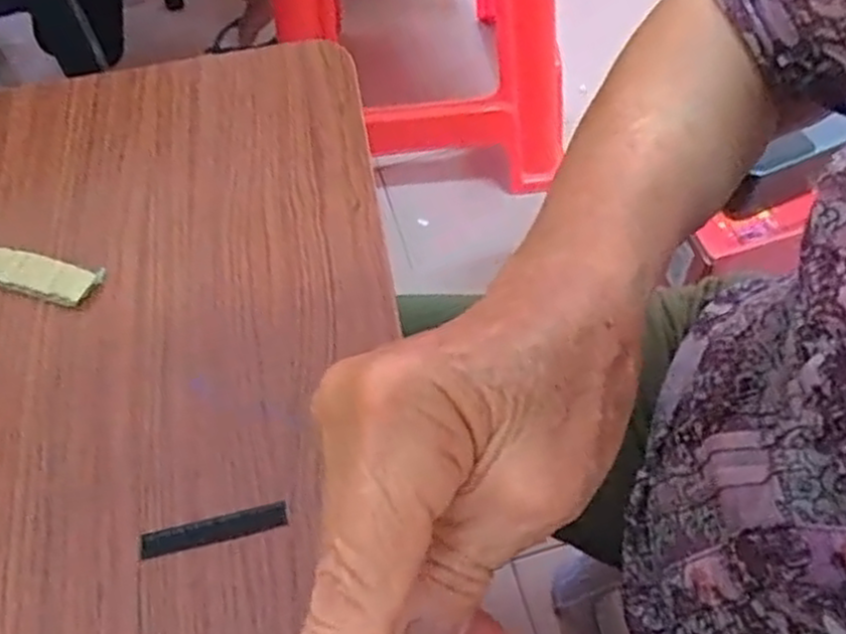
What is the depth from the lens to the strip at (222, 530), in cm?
28.5
